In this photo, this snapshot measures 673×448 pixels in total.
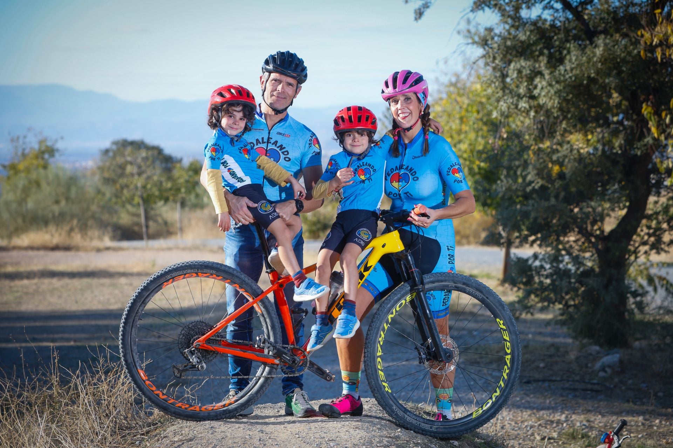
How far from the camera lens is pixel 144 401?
4.12 metres

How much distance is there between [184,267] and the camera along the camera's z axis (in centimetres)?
346

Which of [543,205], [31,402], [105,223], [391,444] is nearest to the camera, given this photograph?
[391,444]

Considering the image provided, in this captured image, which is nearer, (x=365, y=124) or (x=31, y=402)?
(x=365, y=124)

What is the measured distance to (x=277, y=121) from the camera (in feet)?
12.7

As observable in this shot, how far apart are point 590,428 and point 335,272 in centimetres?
441

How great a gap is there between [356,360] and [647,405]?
17.7 ft

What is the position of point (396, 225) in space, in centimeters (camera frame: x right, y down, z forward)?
(41, 1, 377)

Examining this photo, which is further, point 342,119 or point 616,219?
point 616,219

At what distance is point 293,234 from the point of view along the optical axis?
12.3 feet

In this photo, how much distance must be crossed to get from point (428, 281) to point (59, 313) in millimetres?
10198

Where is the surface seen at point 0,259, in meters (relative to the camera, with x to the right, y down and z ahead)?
(-10.98, 1.16, 18.03)

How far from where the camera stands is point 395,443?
3.34 metres

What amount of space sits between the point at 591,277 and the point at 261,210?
6.87 metres

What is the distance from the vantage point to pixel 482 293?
3.51 metres

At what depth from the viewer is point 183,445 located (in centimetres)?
337

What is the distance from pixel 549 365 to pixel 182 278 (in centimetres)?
733

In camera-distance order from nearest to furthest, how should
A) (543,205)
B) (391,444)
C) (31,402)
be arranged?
1. (391,444)
2. (31,402)
3. (543,205)

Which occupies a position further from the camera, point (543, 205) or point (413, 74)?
point (543, 205)

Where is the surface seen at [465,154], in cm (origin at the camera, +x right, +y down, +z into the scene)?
(324, -175, 1388)

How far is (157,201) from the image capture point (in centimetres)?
2609

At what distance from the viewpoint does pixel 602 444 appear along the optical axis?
3.49 m

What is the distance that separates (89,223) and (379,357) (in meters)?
23.7
